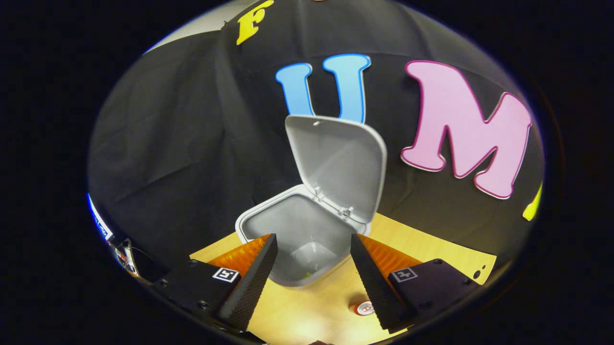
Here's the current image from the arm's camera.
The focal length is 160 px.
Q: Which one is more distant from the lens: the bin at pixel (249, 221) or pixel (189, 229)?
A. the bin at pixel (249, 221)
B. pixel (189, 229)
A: B
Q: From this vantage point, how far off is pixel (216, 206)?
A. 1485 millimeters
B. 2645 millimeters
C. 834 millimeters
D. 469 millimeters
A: C
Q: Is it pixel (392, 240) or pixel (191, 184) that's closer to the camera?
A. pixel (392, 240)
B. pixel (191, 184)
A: A
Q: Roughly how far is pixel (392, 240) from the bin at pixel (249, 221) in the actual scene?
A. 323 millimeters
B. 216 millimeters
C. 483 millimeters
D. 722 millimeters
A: C
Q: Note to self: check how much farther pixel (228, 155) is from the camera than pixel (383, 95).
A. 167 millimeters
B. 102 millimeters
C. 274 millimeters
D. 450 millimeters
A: D
